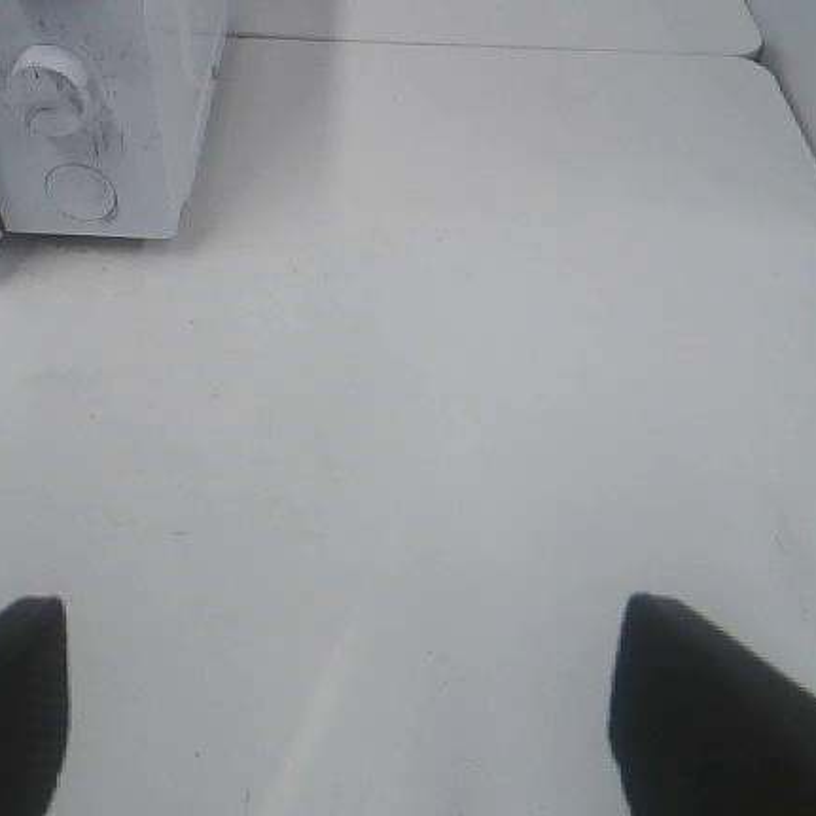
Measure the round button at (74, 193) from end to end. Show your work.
Actual size ≈ 3.5 cm
Edge pixels: (48, 193), (116, 193)
Size in pixels = 116 - 48 = 68 px
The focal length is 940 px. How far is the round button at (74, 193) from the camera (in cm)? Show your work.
Depth = focal length * actual size / size in pixels = 940 * 3.5 / 68 = 48.4 cm
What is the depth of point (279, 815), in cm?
33.3
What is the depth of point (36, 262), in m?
0.523
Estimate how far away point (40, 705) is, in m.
0.107
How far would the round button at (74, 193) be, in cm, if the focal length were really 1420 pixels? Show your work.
Depth = focal length * actual size / size in pixels = 1420 * 3.5 / 68 = 73.1 cm
